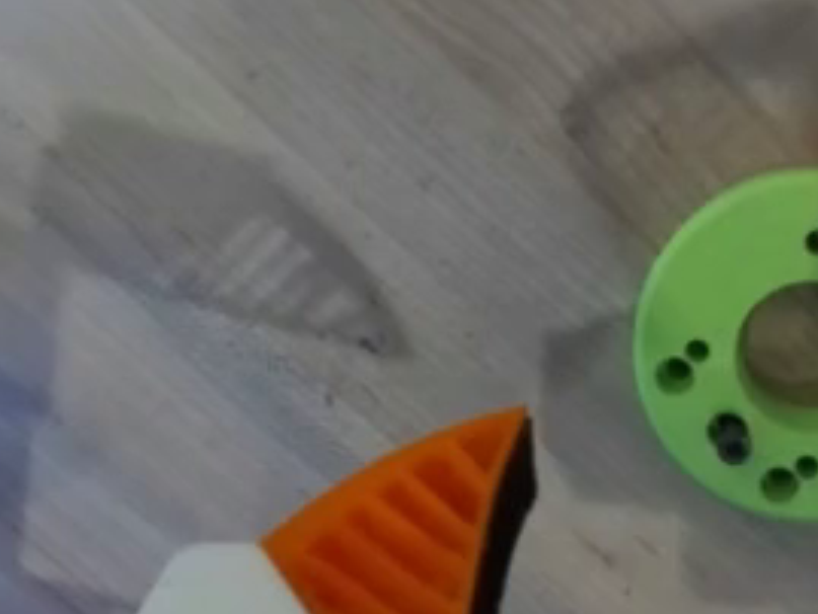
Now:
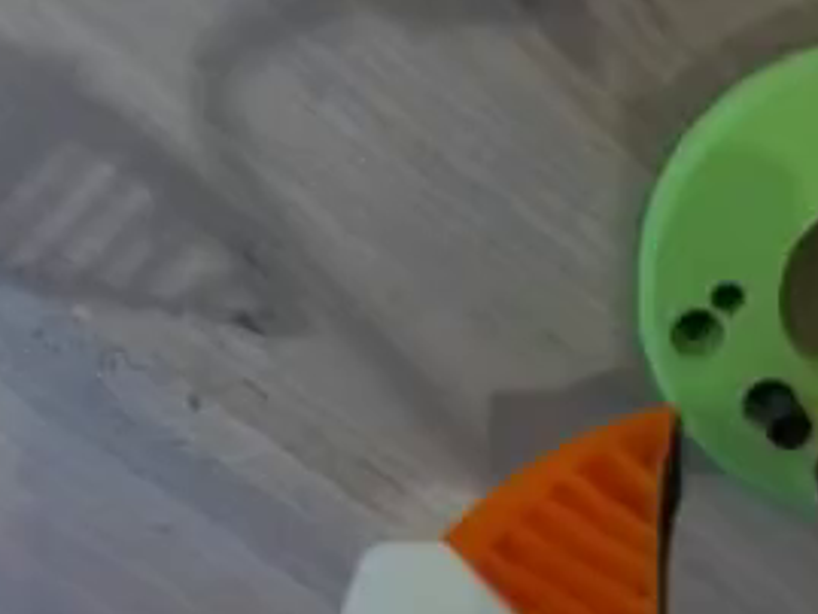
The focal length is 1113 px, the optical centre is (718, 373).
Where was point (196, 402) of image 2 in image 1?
[330, 400]
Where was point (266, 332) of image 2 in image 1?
[380, 354]
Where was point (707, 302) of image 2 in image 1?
[682, 352]
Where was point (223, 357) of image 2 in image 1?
[350, 369]
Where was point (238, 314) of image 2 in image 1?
[363, 339]
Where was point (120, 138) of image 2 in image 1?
[293, 212]
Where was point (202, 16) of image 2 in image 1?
[352, 133]
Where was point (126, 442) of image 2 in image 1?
[280, 424]
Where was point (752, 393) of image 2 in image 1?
[714, 423]
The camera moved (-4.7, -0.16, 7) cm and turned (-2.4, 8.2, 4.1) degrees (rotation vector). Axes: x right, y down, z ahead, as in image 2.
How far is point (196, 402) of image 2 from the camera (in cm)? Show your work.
Match in image 1: (330, 400)
Lens distortion: small
Corrected for the turn = (330, 400) rotated by (2.4, -8.2, -4.1) degrees = (143, 389)
Parallax in x = 143 − 196 = -53 px
Pixels from centre = 143 − 718 = -575 px
Depth = (focal length × move right − pixels from centre × move ahead) / parallax = (1113 × (-4.7) − (-575) × 7) / (-53) = (-5231.1 − (-4025)) / (-53) = -1206.1 / (-53) = 22.8 cm
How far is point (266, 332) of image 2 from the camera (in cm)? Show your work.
Match in image 1: (380, 354)
Lens distortion: small
Corrected for the turn = (380, 354) rotated by (2.4, -8.2, -4.1) degrees = (194, 336)
Parallax in x = 194 − 266 = -72 px
Pixels from centre = 194 − 718 = -524 px
Depth = (focal length × move right − pixels from centre × move ahead) / parallax = (1113 × (-4.7) − (-524) × 7) / (-72) = (-5231.1 − (-3668)) / (-72) = -1563.1 / (-72) = 21.7 cm
